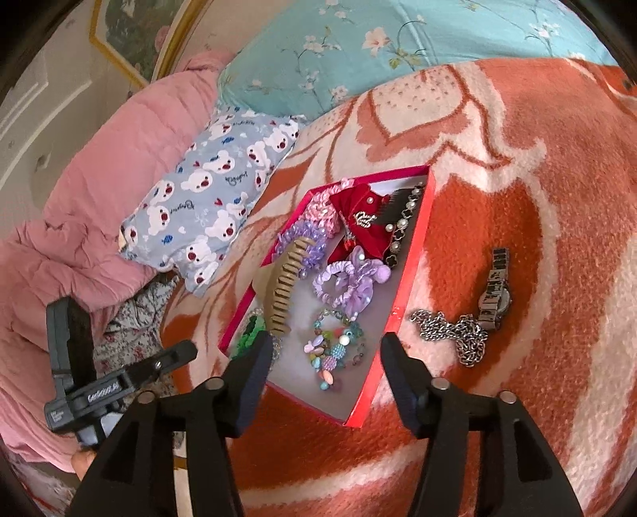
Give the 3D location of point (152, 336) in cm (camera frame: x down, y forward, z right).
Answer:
(21.2, 65.3, -56.8)

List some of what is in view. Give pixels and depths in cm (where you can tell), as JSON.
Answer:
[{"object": "pink quilt", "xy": [80, 191]}, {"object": "coloured bead bracelet", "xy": [334, 350]}, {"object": "watch", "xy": [496, 290], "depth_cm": 16.7}, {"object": "silver chain", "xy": [450, 330]}]

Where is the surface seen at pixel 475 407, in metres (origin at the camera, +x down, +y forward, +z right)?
(0.046, 0.063, 0.052)

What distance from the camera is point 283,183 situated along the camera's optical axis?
0.552 metres

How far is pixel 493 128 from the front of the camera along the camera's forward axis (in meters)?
0.252

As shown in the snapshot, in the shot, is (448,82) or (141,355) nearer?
(448,82)

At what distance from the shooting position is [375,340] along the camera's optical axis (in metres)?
0.201

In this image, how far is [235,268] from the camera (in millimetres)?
457

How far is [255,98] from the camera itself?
0.585 metres

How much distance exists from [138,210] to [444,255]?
0.657 metres

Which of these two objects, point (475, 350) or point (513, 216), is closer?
point (475, 350)

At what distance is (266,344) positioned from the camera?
10.6 cm

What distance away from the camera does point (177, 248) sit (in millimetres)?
480

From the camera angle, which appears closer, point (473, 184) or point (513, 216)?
point (513, 216)

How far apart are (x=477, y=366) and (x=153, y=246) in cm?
61.8

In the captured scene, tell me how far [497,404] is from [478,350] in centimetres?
11.5

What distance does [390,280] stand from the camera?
223 mm

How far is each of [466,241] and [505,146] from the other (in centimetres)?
17.5
